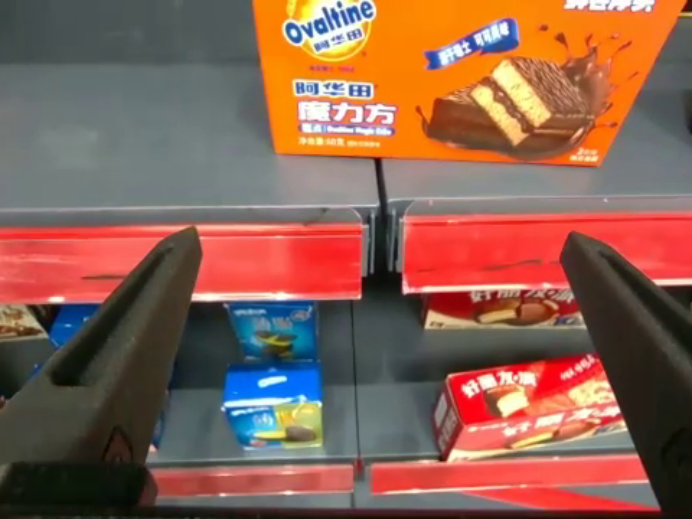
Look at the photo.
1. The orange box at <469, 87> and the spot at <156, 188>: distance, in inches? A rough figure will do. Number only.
6
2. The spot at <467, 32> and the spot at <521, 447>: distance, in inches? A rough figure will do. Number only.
18
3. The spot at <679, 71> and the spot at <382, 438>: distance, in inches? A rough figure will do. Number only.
18
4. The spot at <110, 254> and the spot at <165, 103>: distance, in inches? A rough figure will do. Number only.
4
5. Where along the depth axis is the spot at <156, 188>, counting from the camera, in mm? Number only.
240
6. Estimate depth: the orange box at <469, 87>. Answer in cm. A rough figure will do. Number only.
21
